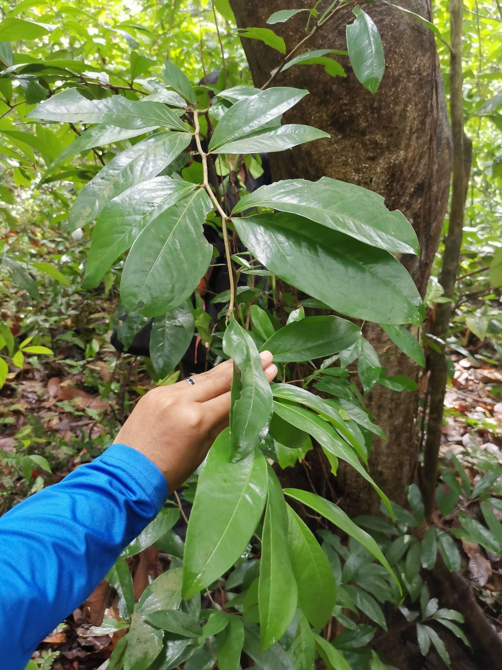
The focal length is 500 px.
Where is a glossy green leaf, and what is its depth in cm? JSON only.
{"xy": [332, 267], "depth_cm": 45.2}
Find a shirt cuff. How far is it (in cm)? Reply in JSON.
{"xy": [138, 471], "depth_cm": 54.4}
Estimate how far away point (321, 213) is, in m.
0.436
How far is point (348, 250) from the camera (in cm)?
45.7
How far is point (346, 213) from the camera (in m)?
0.439
